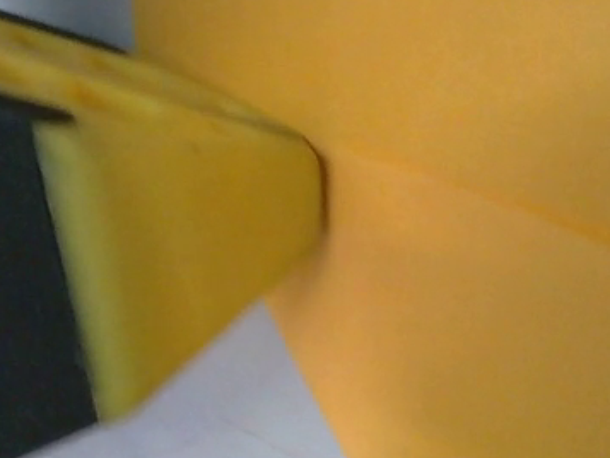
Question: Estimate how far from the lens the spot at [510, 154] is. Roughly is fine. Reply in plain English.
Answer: Along the camera's viewing axis, the spot at [510, 154] is 7cm out.

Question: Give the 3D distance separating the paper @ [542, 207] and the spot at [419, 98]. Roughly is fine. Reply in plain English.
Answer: Measured point to point, the paper @ [542, 207] and the spot at [419, 98] are 2cm apart.

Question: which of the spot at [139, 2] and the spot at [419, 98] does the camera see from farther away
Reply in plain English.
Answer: From the camera's viewpoint, the farther of the spot at [139, 2] and the spot at [419, 98] is the spot at [139, 2].

